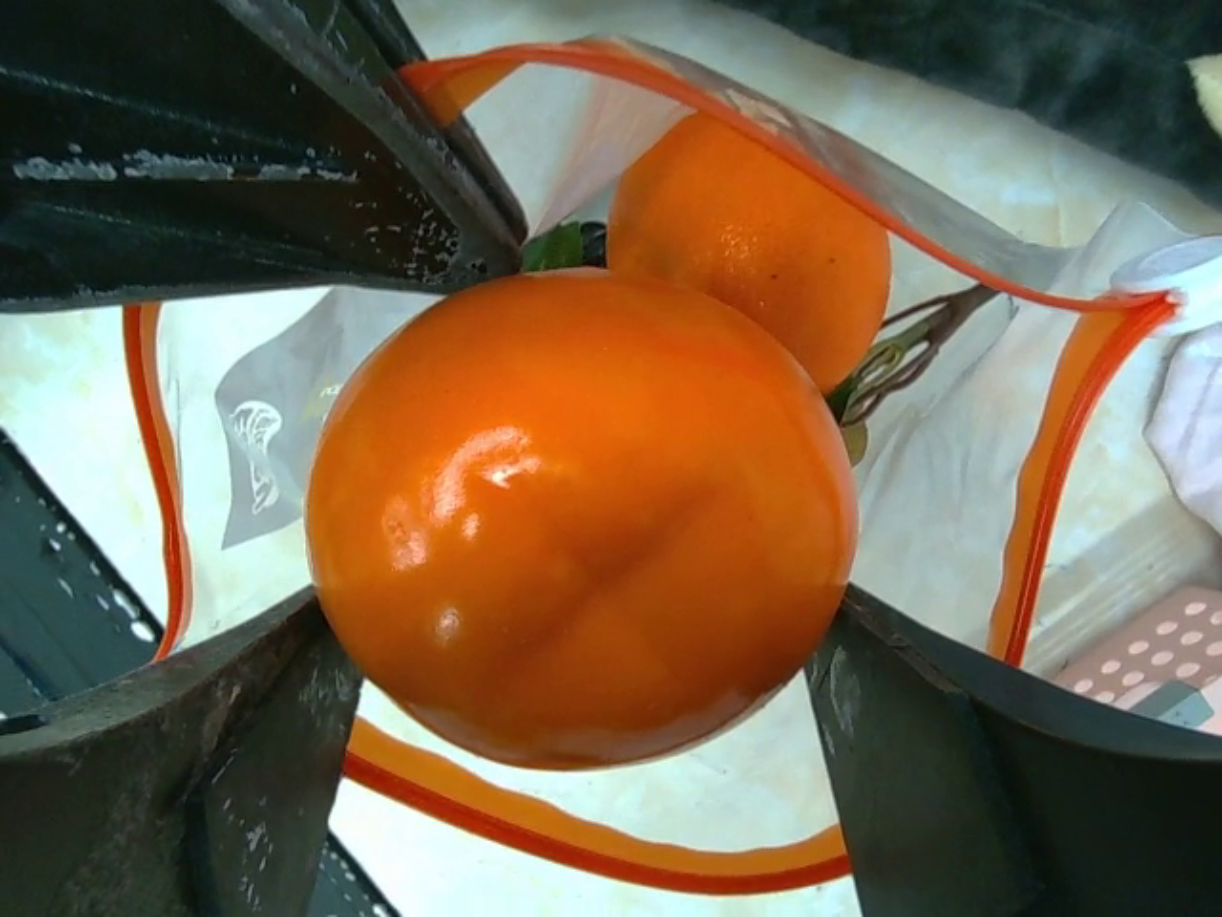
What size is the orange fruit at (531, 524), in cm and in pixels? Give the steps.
Real size ≈ 7.7 cm
Edge pixels: (309, 556), (850, 479)
Apparent size = √((850 - 309)² + (556 - 479)²) = 546 px
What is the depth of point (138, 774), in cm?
6.6
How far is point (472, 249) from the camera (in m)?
0.12
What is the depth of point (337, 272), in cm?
11.4
